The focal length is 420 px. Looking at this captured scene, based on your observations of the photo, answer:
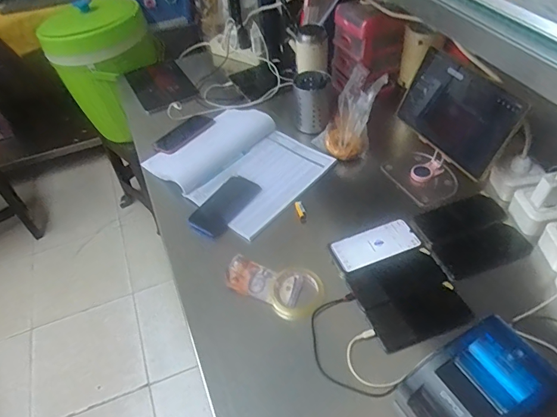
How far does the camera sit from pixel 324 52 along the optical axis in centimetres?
105.3

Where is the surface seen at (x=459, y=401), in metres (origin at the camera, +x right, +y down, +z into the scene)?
(0.231, 0.247, 0.546)

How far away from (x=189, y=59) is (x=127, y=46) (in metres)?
0.208

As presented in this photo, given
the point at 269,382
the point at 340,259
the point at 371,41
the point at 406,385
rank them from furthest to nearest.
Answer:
the point at 371,41, the point at 340,259, the point at 269,382, the point at 406,385

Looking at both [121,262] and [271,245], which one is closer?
[271,245]

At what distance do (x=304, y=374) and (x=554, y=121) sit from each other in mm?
677

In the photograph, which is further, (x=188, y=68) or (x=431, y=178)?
(x=188, y=68)

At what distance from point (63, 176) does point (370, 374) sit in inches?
67.05

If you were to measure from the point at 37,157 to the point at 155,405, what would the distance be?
1.192m

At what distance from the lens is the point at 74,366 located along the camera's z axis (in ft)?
4.718

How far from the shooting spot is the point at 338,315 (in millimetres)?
725

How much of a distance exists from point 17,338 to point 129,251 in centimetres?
48.7

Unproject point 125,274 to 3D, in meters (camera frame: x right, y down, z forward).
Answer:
(-0.601, 0.260, 1.658)

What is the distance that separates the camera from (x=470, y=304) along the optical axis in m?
0.752

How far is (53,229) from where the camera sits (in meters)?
1.770

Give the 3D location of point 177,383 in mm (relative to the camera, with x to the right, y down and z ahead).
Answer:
(-331, 576, 1387)

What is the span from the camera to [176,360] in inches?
56.39

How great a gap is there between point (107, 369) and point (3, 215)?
80.4 centimetres

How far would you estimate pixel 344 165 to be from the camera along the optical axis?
1.001 m

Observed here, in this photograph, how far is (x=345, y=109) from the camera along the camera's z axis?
3.210ft

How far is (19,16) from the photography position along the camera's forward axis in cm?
142.8

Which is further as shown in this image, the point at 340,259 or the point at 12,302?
the point at 12,302

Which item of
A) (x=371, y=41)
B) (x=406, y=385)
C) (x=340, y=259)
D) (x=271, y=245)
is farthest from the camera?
(x=371, y=41)
